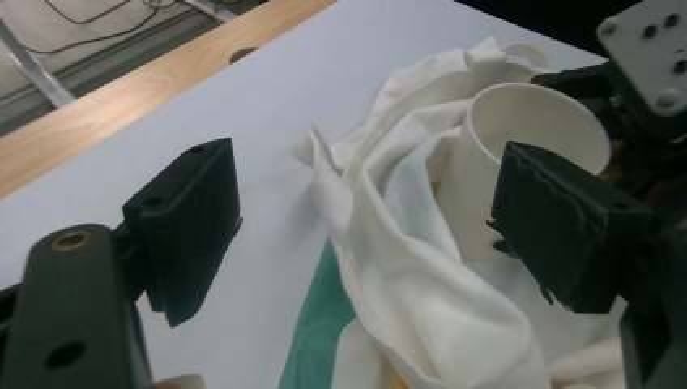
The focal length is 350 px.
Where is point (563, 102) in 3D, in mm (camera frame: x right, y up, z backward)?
(126, 52, -199)

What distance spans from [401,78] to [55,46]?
1.761m

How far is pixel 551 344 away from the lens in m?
0.215

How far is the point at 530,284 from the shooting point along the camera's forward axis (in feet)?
0.761

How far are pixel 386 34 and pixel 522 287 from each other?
1.037ft

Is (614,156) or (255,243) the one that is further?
(255,243)

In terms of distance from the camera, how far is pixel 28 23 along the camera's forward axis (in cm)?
153.3

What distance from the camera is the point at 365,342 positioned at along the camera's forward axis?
8.46 inches

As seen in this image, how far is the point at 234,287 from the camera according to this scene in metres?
0.232

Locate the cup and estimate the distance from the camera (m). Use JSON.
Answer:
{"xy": [517, 130], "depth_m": 0.221}

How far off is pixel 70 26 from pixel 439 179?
6.456 ft

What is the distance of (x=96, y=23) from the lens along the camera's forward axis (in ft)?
5.142

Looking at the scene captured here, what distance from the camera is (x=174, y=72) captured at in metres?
0.395

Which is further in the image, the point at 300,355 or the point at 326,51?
the point at 326,51

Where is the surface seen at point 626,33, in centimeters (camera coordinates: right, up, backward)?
(12.3, 7.0, -15.1)

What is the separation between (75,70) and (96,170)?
4.785 ft

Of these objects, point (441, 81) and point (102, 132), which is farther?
point (102, 132)

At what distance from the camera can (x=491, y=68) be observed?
0.237m

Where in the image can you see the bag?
(404, 268)
